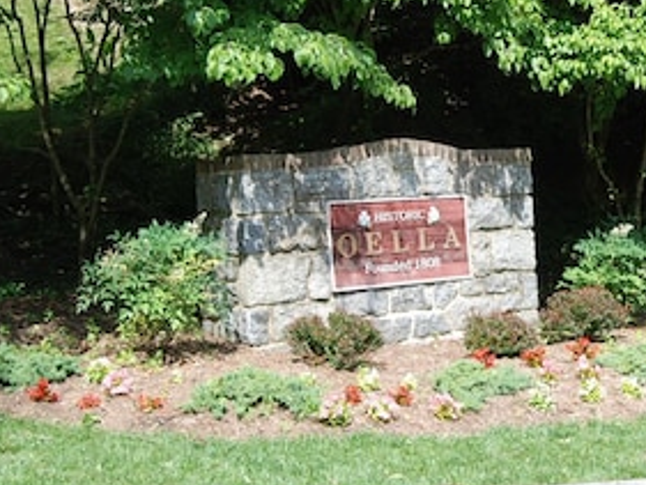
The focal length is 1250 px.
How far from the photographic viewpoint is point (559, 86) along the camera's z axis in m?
10.0

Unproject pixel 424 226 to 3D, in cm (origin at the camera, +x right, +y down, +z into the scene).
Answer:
(83, -13, 1022)

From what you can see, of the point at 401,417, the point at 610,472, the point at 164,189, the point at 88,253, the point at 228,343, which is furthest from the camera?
the point at 164,189

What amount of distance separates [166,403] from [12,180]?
7.28m

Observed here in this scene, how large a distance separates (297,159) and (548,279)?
14.3ft

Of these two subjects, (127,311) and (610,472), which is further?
(127,311)

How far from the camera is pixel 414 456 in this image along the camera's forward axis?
7122 millimetres

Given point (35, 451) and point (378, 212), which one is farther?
point (378, 212)

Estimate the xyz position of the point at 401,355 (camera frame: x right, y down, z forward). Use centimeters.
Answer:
(62, 88, 979)

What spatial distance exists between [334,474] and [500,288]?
429 cm

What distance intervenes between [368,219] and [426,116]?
536 cm

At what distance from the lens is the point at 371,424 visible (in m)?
7.95

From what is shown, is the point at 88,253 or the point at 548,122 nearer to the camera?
the point at 88,253

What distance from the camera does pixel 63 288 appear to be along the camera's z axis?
12.0m

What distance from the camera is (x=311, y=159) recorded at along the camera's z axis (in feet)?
32.0

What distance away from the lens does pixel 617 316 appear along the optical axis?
10320mm

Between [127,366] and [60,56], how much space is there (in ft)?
34.2

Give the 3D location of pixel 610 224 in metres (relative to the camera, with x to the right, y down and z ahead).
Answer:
(2.78, -0.17, 11.85)

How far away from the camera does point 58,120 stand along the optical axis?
16538 millimetres

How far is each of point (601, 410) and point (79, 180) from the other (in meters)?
8.00

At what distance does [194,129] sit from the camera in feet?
51.8

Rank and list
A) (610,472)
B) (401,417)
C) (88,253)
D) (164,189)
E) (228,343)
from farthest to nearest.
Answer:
(164,189), (88,253), (228,343), (401,417), (610,472)

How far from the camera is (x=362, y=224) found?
9.91 m
